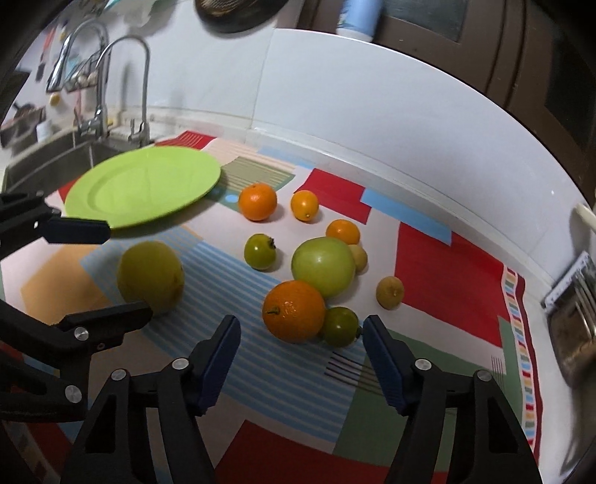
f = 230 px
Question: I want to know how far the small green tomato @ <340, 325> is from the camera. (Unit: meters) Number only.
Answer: 0.144

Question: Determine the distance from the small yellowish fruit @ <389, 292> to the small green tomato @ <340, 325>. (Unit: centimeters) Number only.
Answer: 6.4

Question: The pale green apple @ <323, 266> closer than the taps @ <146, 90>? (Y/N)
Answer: Y

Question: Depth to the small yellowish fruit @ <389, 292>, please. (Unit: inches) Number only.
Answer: 7.2

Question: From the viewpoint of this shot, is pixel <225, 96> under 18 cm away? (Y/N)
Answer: N

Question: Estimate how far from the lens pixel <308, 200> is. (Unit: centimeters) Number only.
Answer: 24.6

